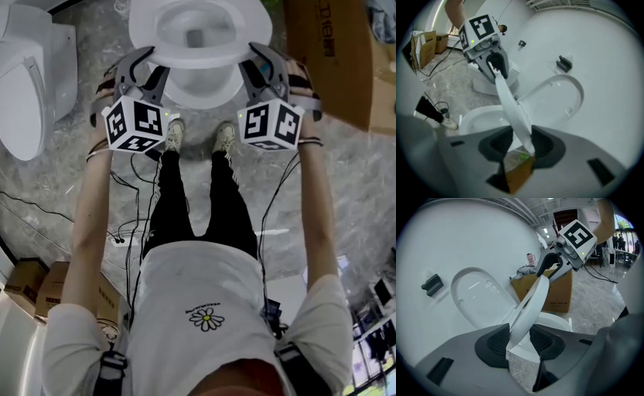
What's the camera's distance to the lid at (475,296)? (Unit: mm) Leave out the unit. 368
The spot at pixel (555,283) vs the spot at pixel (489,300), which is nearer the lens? spot at pixel (489,300)
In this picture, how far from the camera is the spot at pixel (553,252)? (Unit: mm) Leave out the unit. 133
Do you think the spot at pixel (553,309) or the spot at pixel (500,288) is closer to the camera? spot at pixel (500,288)
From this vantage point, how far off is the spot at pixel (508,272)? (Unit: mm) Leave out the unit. 864
